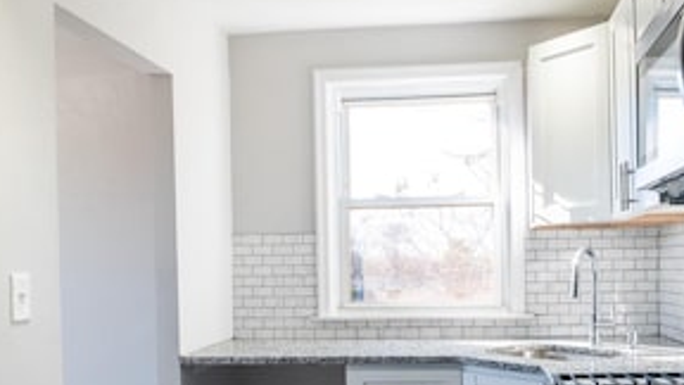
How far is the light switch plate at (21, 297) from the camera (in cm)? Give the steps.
Edge pixels: (21, 271), (21, 323)
Physical size ≈ 13.1 cm
Apparent size = 323 - 271 = 52 px
Focal length ≈ 670 px
Distance from the camera = focal length × physical size / apparent size = 670 × 13.1 / 52 = 168.8 cm
